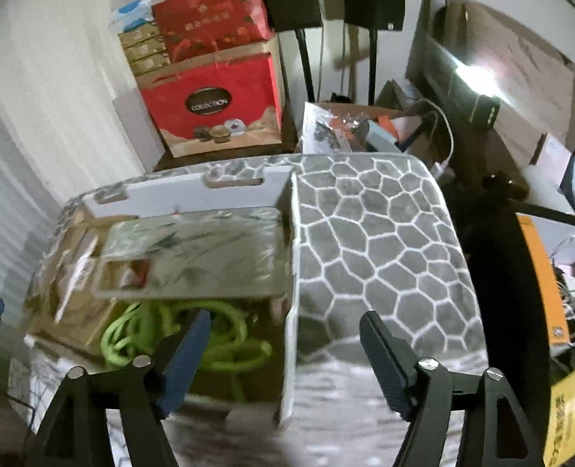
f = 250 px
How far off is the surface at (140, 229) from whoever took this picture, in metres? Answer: About 0.186 metres from the camera.
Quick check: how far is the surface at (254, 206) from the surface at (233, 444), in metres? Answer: Roughly 0.189 metres.
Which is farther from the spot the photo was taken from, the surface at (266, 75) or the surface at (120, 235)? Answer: Farther: the surface at (266, 75)
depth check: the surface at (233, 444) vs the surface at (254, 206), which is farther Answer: The surface at (254, 206) is more distant.
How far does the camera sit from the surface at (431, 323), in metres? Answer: About 0.166 metres.
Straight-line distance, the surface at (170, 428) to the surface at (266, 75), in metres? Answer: 0.603 metres or so.
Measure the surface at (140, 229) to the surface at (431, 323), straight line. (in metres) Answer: About 0.251 metres.
